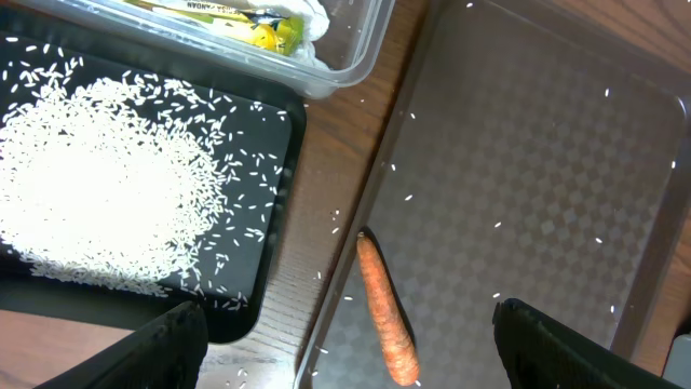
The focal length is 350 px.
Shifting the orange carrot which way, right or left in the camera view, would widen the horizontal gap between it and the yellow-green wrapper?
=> right
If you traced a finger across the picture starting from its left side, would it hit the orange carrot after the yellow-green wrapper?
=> yes
